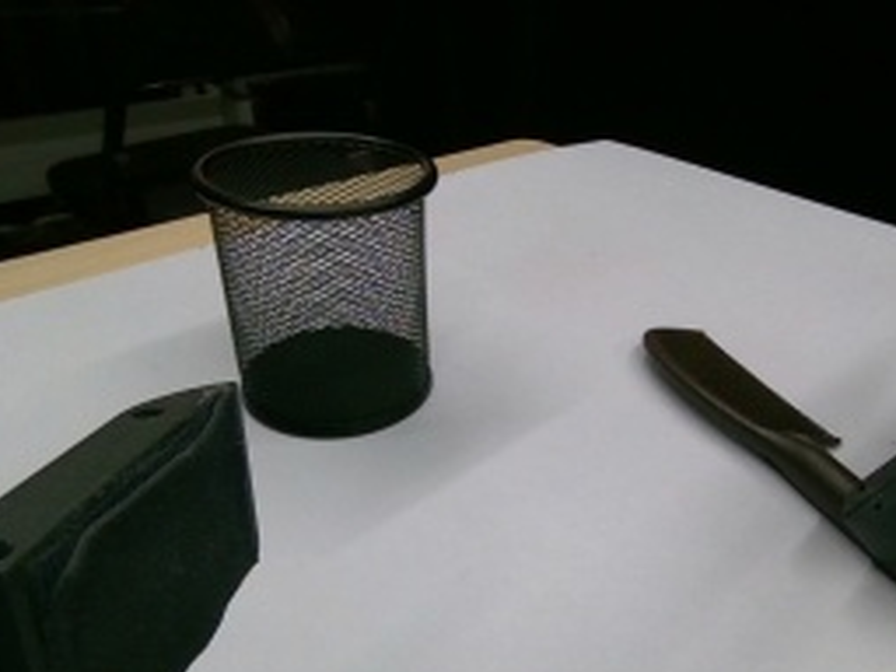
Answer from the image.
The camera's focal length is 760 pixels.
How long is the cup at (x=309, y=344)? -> 12.7 cm.
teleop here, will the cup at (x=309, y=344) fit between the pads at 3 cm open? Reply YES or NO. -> NO.
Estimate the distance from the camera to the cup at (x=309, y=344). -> 28.7 cm.
